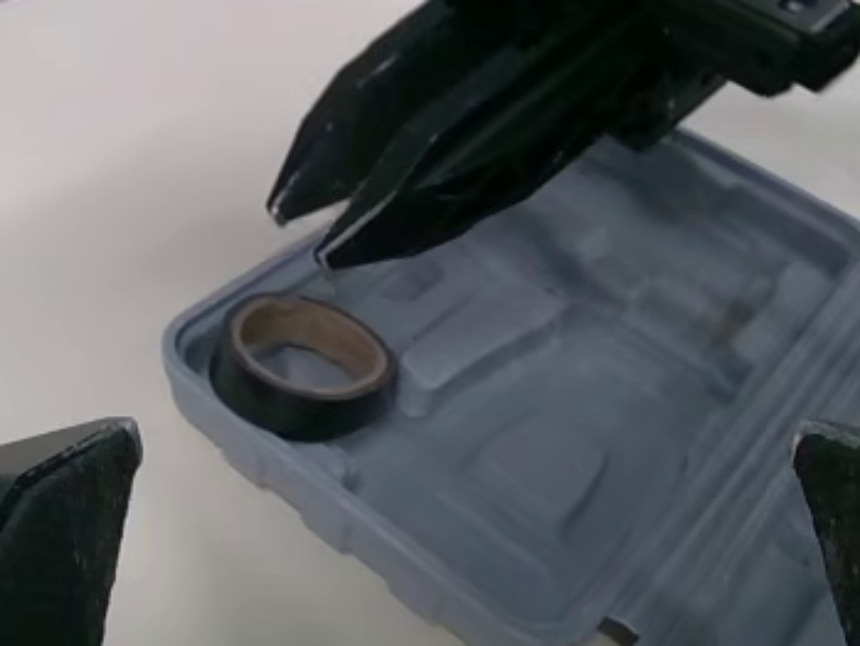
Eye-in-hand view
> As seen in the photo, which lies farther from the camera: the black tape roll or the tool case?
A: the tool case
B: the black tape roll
A: the tool case
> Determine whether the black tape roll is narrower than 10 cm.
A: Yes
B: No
A: Yes
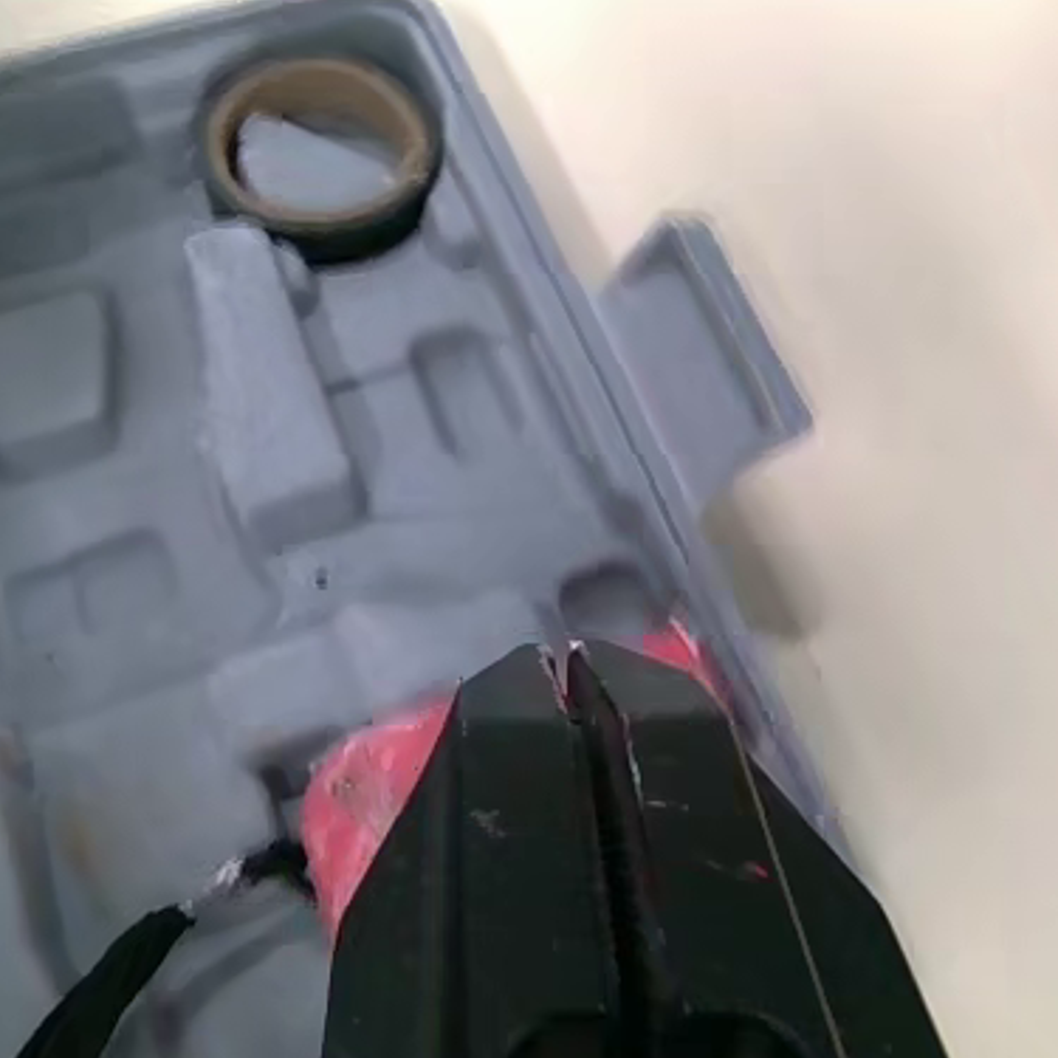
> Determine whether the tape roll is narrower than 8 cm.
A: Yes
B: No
A: Yes
